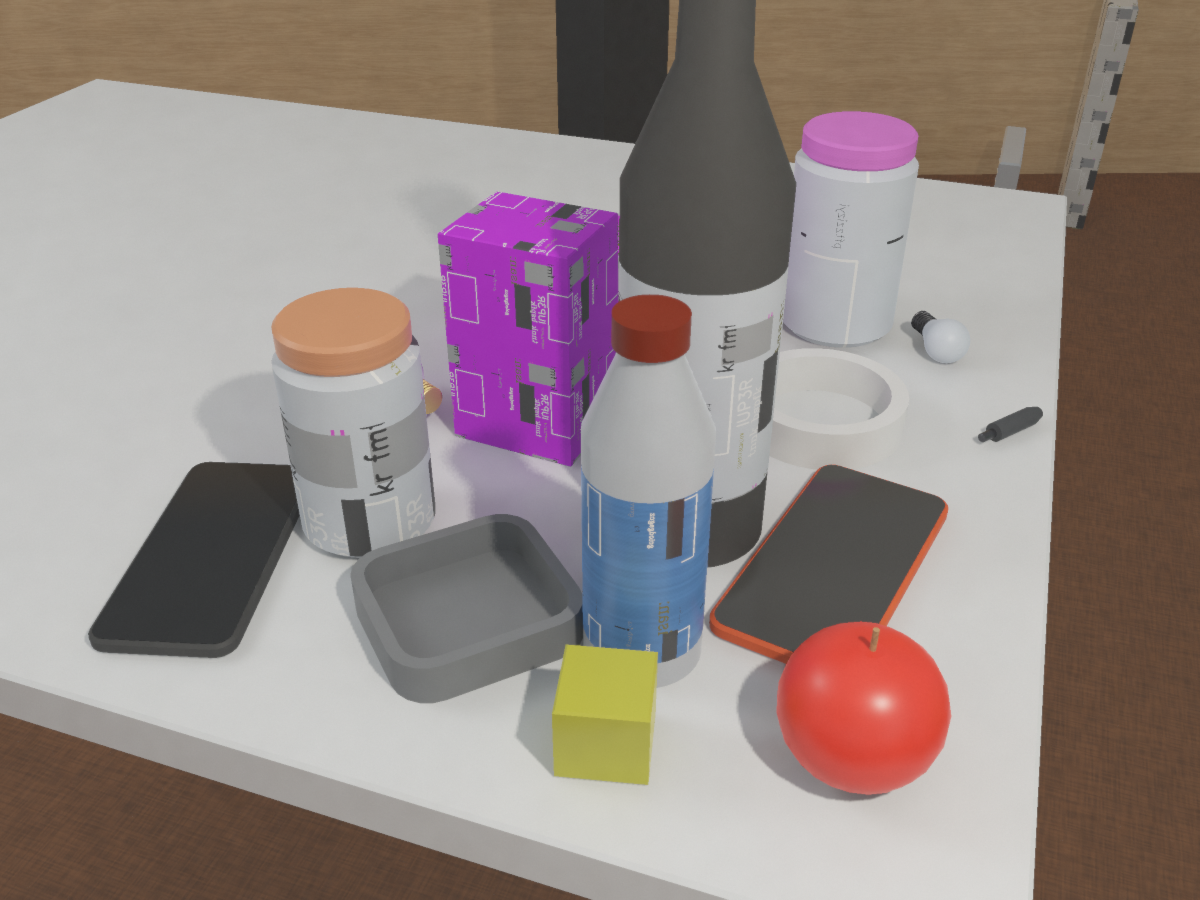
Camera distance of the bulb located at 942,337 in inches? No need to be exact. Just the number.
28
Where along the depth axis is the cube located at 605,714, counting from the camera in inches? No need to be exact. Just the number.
17
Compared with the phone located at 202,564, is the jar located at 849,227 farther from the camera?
Yes.
